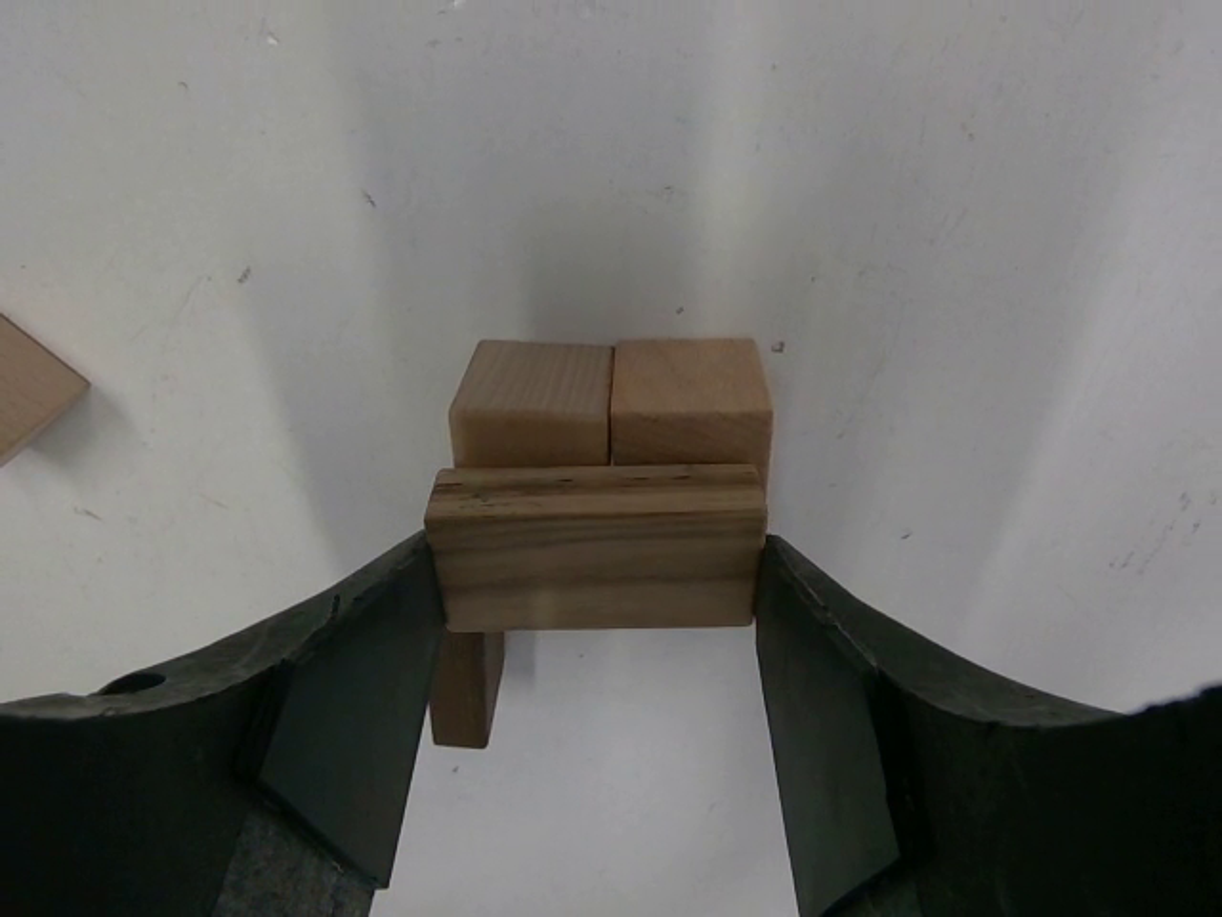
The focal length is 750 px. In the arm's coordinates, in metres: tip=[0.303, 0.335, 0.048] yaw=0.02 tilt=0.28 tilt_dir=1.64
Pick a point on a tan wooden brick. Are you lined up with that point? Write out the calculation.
Tan wooden brick: at (596, 551)
Spot straight below the gripper: (599, 547)
Gap right in the picture ~ 0.000 m
Gap up in the picture ~ 0.010 m
Picture right, in the arm's axes = (cos(yaw), sin(yaw)) = (cos(0.02), sin(0.02)) = (1.000, 0.020)
Picture up, in the arm's axes = (-sin(yaw), cos(yaw)) = (-0.020, 1.000)
Move = gap right * picture right + gap up * picture up = 0.000 * (1.000, 0.020) + 0.010 * (-0.020, 1.000) = (0.000, 0.010) m
New position = tip + move = (0.303, 0.335) + (0.000, 0.010) = (0.303, 0.345) m
Distance to move = sqrt(0.000**2 + 0.010**2) = 0.010 m
Lined up (within 0.02 m)? 0.010 < 0.02, so yes
